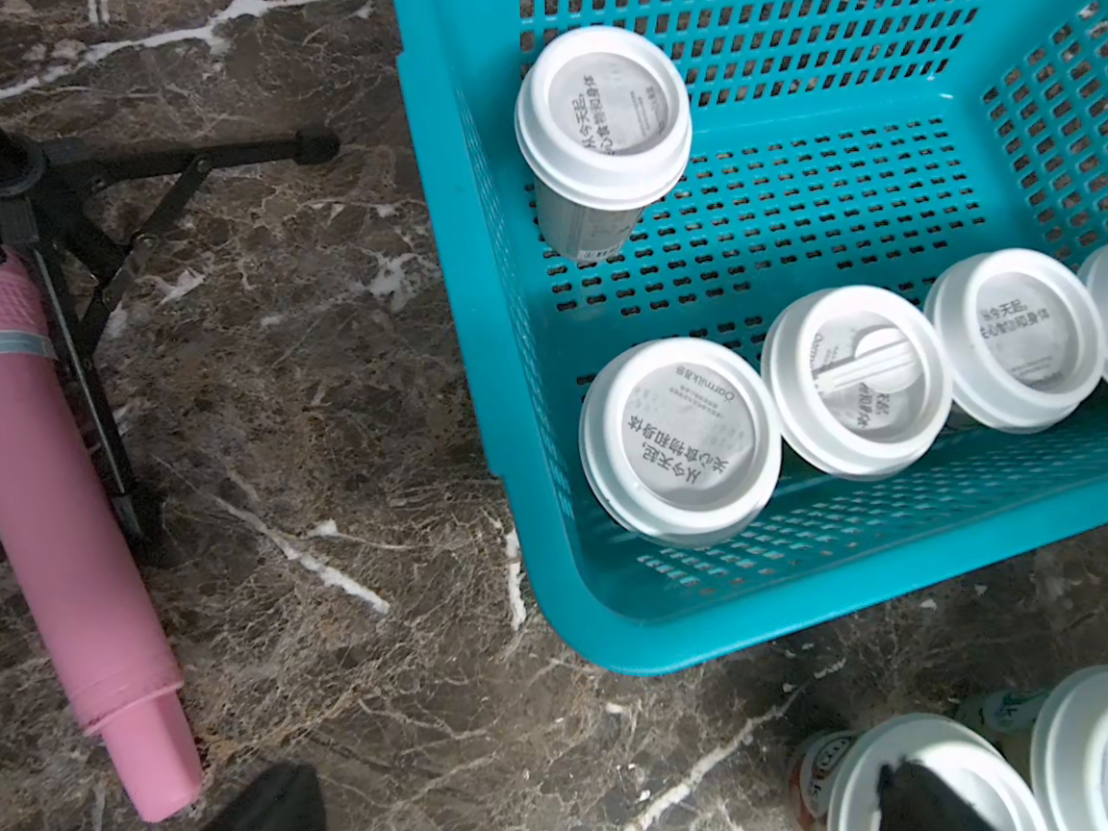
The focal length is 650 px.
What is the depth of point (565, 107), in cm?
25.3
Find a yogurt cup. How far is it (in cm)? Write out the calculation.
Location: (605, 103)
Edge pixels: (526, 160), (689, 120)
Span in the image = sqrt((689 - 526)^2 + (160 - 120)^2) = 168 px
True span: about 6.5 cm
Distance = focal length * true span / span in the image = 650 * 6.5 / 168 = 25.1 cm
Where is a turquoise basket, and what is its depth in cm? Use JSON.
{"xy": [957, 51], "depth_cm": 36.0}
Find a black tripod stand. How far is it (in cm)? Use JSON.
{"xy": [28, 212], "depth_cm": 21.2}
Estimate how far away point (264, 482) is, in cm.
27.4
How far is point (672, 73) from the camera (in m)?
0.258
